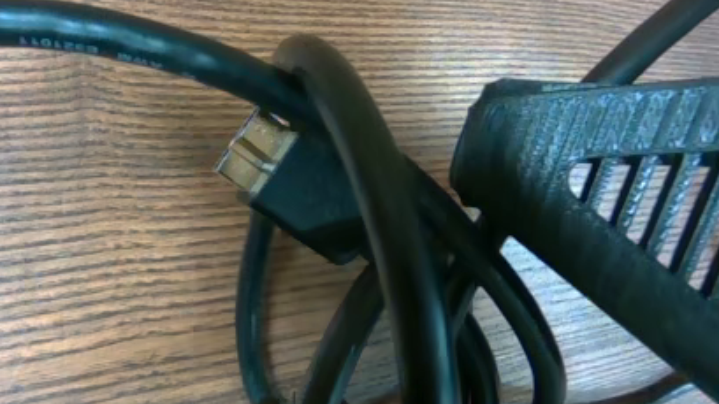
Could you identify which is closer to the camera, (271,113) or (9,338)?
(271,113)

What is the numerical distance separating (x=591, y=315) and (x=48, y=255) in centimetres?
16.1

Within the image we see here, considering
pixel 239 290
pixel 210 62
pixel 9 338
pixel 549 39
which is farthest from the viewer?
pixel 549 39

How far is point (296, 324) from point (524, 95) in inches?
3.21

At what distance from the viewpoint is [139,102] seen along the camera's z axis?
121 millimetres

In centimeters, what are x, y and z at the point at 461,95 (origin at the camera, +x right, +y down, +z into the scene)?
(2.8, -3.0, 16.4)

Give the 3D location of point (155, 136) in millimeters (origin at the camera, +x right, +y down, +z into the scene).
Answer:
(-45, -15, 123)

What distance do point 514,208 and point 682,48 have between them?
0.164 meters

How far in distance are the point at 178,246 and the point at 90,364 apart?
0.031 meters

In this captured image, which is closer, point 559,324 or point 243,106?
point 243,106

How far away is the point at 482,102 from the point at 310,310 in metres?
0.076

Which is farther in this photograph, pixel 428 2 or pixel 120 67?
pixel 428 2

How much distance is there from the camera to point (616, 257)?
0.082m

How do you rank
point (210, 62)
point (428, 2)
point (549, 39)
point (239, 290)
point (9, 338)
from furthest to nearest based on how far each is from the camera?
point (549, 39)
point (428, 2)
point (239, 290)
point (9, 338)
point (210, 62)

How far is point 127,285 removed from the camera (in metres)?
0.120

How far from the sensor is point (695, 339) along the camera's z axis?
7.9 cm

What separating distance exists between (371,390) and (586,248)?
0.085m

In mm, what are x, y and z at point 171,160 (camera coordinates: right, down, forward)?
(-42, -9, 125)

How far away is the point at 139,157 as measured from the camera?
0.397 feet

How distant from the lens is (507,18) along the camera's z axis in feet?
0.563

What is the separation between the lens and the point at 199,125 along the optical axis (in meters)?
0.128

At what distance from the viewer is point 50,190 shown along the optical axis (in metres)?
0.112

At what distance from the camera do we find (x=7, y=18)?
68 mm
